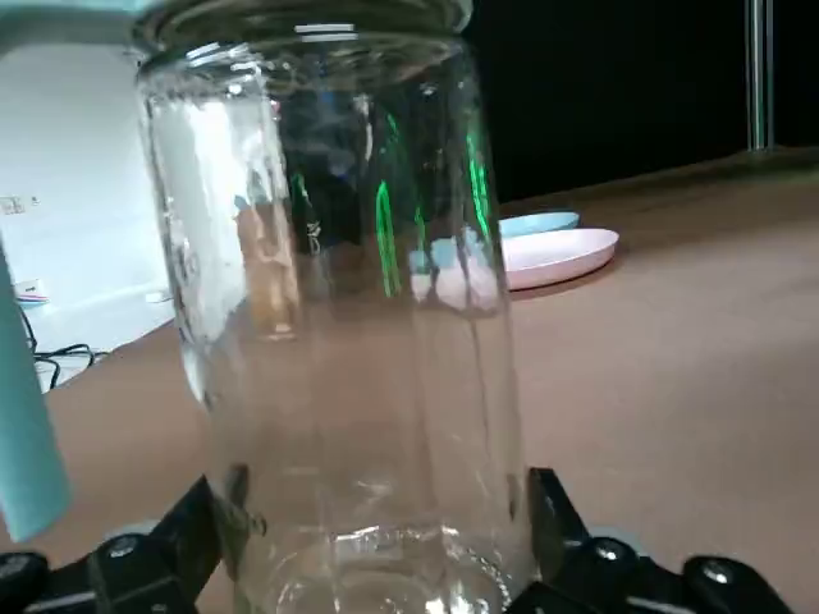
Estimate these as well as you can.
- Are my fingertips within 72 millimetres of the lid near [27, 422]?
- no
